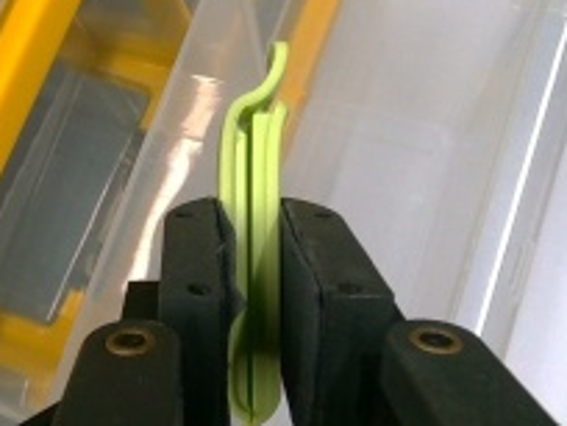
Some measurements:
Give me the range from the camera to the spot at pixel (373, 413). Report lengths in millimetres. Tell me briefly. The camera is 82 millimetres from the spot at pixel (373, 413).
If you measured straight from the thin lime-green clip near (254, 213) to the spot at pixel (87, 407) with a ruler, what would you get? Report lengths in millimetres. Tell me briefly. roughly 42 millimetres
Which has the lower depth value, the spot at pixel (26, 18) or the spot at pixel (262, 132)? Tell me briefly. Pretty sure it's the spot at pixel (262, 132).
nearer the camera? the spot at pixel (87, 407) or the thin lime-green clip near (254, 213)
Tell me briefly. The spot at pixel (87, 407), by the look of it.
